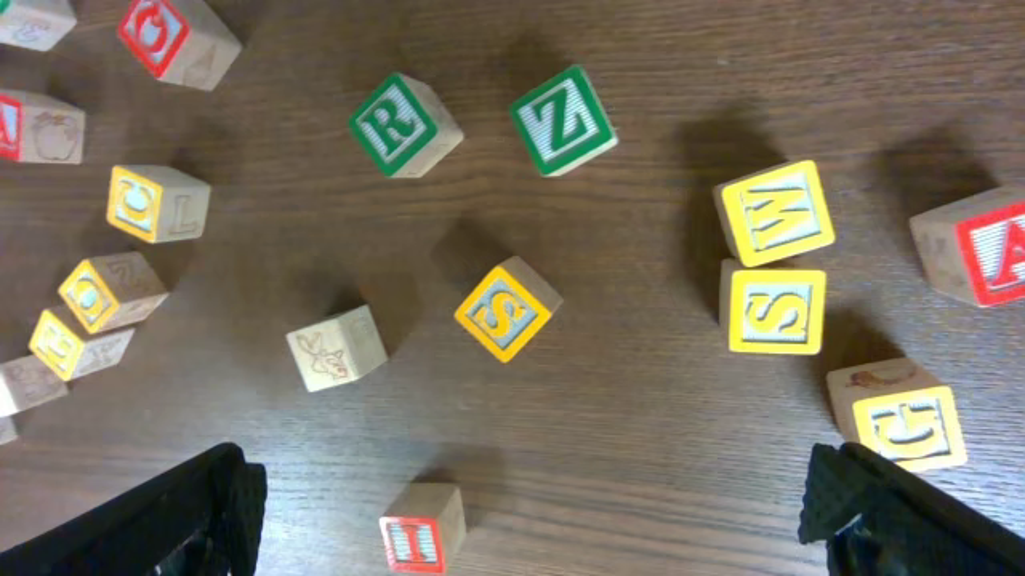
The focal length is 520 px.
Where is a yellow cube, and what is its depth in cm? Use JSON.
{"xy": [774, 213], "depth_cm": 17.8}
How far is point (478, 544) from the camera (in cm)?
27.4
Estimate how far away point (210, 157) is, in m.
0.269
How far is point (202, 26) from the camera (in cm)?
23.3
